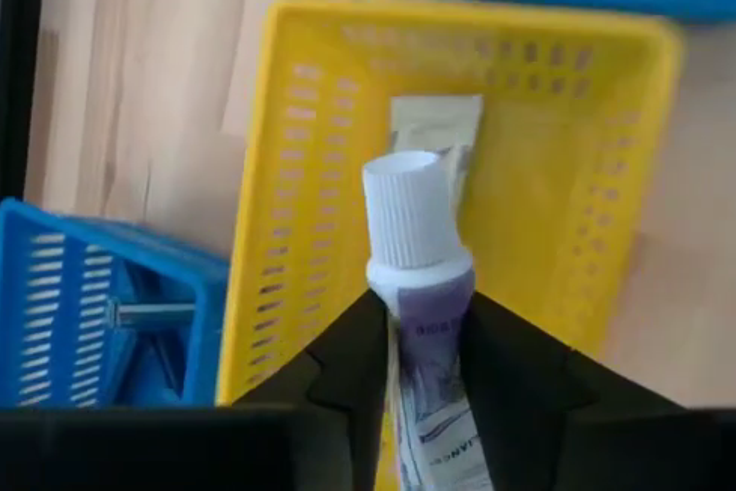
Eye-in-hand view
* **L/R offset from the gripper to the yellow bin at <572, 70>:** Right by 4.5 cm
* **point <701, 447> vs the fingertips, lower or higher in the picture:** Lower
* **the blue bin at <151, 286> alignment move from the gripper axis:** Left by 12.5 cm, then down by 5.4 cm
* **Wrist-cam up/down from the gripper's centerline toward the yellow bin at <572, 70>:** Up
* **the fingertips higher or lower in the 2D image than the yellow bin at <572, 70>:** Lower
